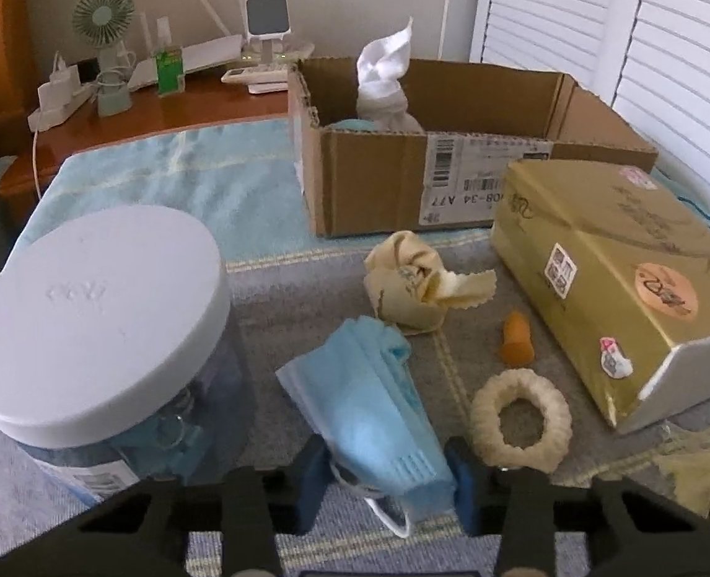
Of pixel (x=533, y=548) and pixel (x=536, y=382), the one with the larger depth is pixel (x=536, y=382).
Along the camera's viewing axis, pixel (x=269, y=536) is 6.9 cm out.
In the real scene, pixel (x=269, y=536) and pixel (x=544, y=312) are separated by 17.8 cm, point to point.
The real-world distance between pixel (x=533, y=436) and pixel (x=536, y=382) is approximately 2.2 cm.
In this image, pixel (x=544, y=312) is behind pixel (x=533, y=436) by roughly 4.1 cm.
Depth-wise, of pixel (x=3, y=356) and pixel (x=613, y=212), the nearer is pixel (x=3, y=356).
